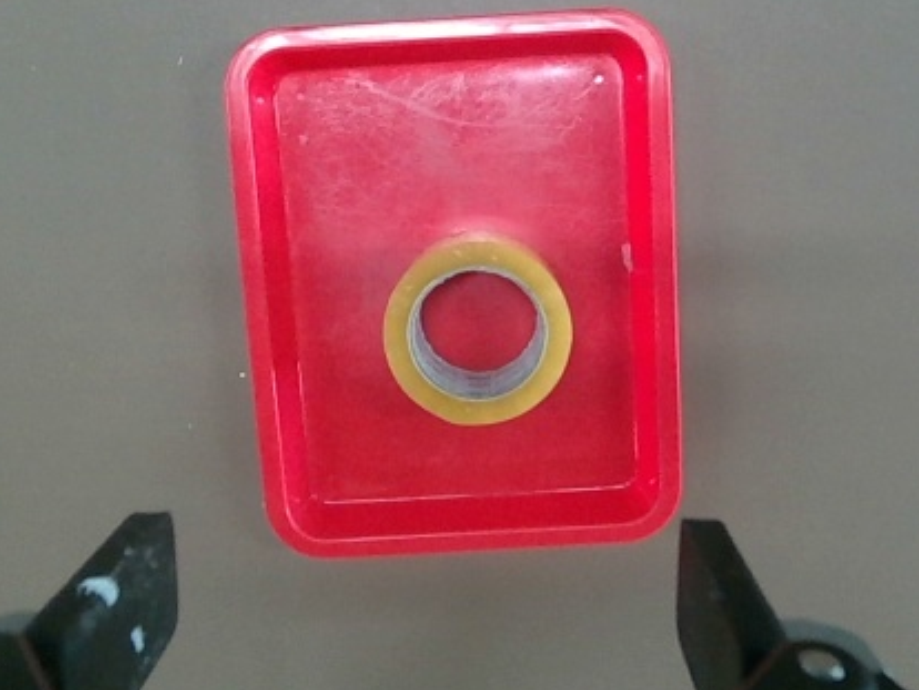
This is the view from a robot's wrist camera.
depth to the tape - 22 inches
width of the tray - 10 inches
